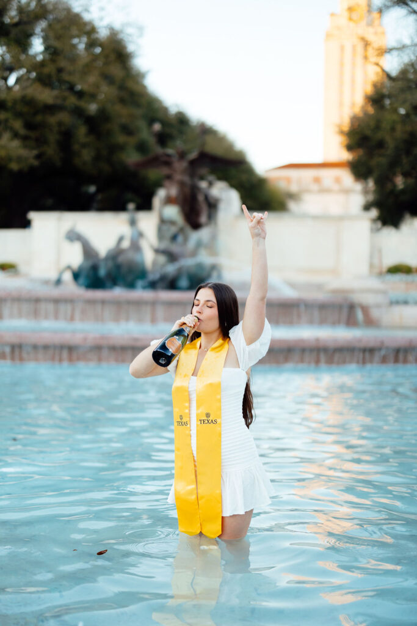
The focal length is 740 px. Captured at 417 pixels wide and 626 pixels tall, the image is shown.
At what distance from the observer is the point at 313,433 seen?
6.34m

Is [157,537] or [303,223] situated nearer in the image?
[157,537]

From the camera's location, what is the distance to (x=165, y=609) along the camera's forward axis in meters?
2.87

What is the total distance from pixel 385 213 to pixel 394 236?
1646 mm

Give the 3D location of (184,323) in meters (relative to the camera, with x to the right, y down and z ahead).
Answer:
(-0.10, 0.04, 3.07)

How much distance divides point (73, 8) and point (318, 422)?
30.4 meters

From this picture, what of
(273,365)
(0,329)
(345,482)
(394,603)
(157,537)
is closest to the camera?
(394,603)

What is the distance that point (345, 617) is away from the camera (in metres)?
2.82

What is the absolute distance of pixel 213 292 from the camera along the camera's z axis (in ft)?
10.7

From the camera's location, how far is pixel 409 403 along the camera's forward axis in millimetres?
7875

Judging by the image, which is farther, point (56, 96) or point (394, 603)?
point (56, 96)

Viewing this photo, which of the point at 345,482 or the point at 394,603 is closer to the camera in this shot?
the point at 394,603

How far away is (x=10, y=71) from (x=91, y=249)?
17027 mm

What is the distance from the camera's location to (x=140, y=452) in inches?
220

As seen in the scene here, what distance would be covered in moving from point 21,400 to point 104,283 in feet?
33.8

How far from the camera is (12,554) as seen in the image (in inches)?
138

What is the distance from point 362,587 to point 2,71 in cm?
3106

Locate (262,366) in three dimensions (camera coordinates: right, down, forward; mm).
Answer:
(758, 754, 10492)

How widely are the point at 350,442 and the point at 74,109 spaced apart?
1211 inches

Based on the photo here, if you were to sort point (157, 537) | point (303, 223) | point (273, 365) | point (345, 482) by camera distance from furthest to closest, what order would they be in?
point (303, 223) → point (273, 365) → point (345, 482) → point (157, 537)

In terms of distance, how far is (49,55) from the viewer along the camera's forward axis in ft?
106

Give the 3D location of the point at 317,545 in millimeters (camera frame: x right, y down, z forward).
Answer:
(536, 1146, 3670)

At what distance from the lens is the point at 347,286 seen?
59.4ft
